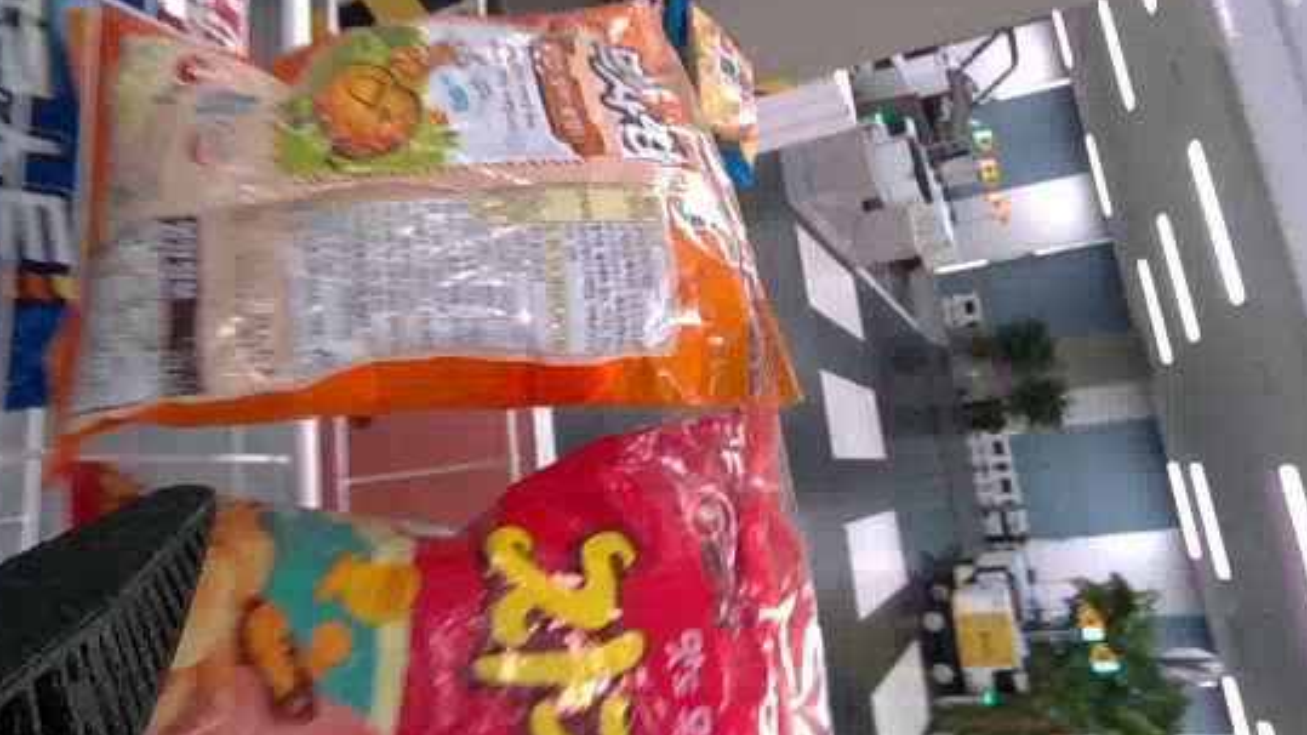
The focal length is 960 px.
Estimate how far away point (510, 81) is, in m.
0.317
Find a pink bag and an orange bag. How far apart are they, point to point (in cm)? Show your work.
Pink bag: at (539, 631), depth ≈ 25.8 cm
Orange bag: at (461, 214), depth ≈ 29.0 cm
Difference across the image ≈ 11.6 cm
Depth difference = 29.0 − 25.8 = 3.2 cm
Straight-line distance = √(difference across the image² + depth difference²) = √(11.6² + 3.2²) = 12.0 cm
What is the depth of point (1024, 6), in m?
1.919
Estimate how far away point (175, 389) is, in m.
0.266
